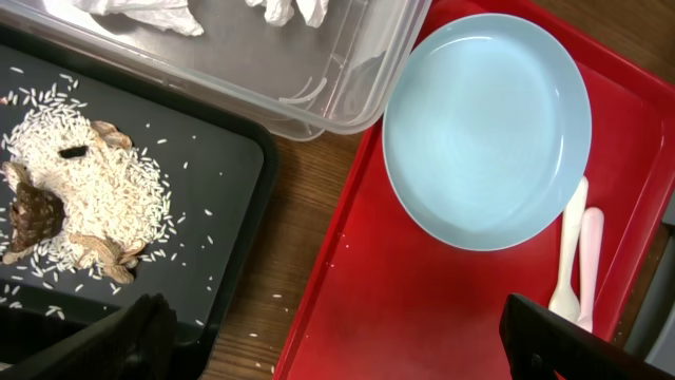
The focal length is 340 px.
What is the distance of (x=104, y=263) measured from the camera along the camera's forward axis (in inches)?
9.20

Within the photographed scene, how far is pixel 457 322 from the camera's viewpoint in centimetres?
30.4

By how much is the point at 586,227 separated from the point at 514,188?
85mm

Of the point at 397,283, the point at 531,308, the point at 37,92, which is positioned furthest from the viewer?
the point at 397,283

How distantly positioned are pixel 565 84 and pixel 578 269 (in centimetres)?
17.1

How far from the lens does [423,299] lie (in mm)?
295

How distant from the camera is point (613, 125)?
1.032 ft

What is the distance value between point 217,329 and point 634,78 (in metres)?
0.409

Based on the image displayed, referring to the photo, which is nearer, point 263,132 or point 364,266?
point 263,132

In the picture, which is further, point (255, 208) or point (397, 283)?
point (397, 283)

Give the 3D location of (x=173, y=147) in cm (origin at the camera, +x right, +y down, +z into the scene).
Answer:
(-11.6, -3.1, 24.0)

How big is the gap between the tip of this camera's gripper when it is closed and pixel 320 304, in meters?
0.189

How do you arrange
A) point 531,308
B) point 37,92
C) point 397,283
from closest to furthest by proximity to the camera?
point 531,308
point 37,92
point 397,283

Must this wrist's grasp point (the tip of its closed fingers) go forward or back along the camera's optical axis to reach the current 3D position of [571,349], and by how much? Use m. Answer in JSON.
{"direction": "back", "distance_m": 0.028}

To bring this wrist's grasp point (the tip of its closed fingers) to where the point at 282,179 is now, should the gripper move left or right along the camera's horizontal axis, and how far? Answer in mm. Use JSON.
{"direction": "left", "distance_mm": 42}

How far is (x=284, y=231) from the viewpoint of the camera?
0.874 ft

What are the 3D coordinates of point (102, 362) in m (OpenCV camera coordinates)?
(-0.048, 0.035, 0.068)

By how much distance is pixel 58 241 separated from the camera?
0.229 metres

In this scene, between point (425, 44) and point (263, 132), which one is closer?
point (263, 132)

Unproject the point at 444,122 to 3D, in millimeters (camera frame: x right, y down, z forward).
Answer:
(86, -56, 279)

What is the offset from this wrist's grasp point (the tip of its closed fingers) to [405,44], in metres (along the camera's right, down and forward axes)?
(0.033, -0.104, 0.069)

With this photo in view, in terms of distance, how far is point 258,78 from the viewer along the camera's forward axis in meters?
0.246

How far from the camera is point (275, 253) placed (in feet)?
0.875

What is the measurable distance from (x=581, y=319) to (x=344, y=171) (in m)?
0.269

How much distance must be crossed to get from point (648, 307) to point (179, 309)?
442 mm

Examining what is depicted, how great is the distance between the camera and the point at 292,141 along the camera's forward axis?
260 millimetres

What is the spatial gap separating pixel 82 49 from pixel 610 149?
0.434m
